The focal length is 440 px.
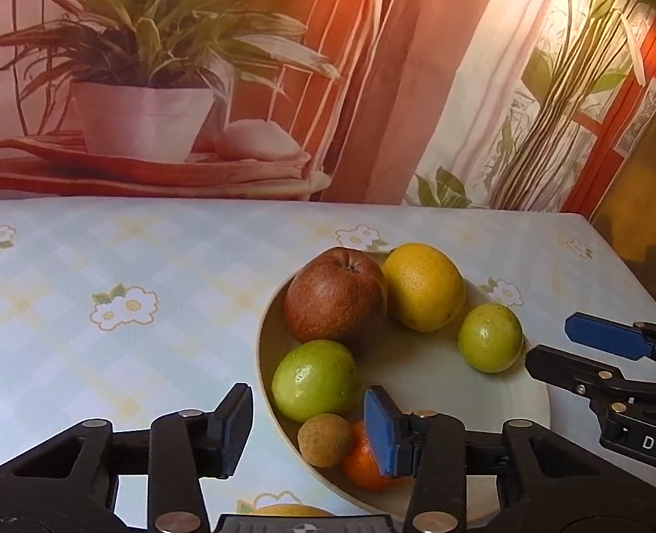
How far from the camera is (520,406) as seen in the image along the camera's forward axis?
0.266m

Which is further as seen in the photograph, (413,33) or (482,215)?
(482,215)

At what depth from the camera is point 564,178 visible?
58.5 cm

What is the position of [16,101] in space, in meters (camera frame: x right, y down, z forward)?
(-0.300, -0.168, 0.325)

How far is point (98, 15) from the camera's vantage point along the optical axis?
29.6 centimetres

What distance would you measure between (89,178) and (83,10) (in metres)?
0.182

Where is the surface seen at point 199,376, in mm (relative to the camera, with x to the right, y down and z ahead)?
(-74, 63, 238)

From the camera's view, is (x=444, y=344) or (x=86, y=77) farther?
(x=86, y=77)

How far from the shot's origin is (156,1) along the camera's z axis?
1.003 feet

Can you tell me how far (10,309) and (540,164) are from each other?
638mm

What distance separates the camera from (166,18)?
32.0cm

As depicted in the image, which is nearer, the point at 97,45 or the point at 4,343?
the point at 4,343

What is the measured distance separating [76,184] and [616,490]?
49.1 centimetres

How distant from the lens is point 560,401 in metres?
0.293

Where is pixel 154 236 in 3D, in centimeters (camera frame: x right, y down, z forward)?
(-13.0, -2.4, 31.2)

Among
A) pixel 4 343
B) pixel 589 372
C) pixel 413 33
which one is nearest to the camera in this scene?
pixel 589 372

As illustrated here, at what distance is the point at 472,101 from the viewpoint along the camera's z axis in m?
0.475

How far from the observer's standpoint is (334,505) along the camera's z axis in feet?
0.664

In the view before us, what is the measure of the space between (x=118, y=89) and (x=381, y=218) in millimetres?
280

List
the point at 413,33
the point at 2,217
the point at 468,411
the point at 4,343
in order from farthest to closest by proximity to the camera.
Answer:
the point at 413,33 → the point at 2,217 → the point at 468,411 → the point at 4,343

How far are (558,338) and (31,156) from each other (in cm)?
54.7

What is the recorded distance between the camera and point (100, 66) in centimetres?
33.1

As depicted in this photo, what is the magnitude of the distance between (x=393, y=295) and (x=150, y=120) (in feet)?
0.937
